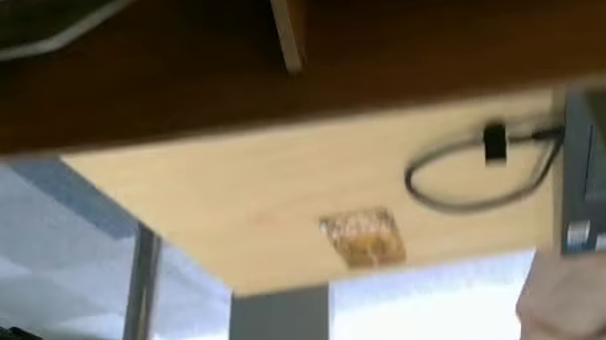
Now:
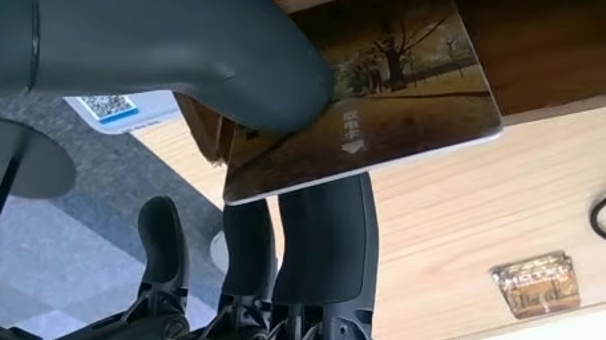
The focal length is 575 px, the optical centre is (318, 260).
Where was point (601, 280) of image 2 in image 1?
[421, 238]
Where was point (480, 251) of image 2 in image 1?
[305, 201]
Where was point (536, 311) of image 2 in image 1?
[365, 262]
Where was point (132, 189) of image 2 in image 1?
hidden
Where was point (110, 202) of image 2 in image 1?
out of view
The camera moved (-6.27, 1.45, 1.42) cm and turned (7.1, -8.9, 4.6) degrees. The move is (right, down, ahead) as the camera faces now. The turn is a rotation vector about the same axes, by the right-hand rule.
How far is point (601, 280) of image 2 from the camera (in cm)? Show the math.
Same point in image 1: (421, 238)
Lens distortion: small
Without the rotation = (421, 238) rotated by (-7.1, 8.9, -4.6) degrees = (518, 298)
Shift in x = 518 - 601 = -83 px
Pixels from centre = 518 - 318 = 200 px
Depth = (focal length * move right - pixels from centre * move ahead) / shift = (575 * (-6.27) - 200 * 1.42) / (-83) = (-3605.25 - 284) / (-83) = -3889.25 / (-83) = 46.9 cm
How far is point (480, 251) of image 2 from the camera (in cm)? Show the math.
Same point in image 1: (305, 201)
Lens distortion: small
Without the rotation = (305, 201) rotated by (-7.1, 8.9, -4.6) degrees = (393, 270)
Shift in x = 393 - 480 = -87 px
Pixels from centre = 393 - 318 = 75 px
Depth = (focal length * move right - pixels from centre * move ahead) / shift = (575 * (-6.27) - 75 * 1.42) / (-87) = (-3605.25 - 106.5) / (-87) = -3711.75 / (-87) = 42.7 cm
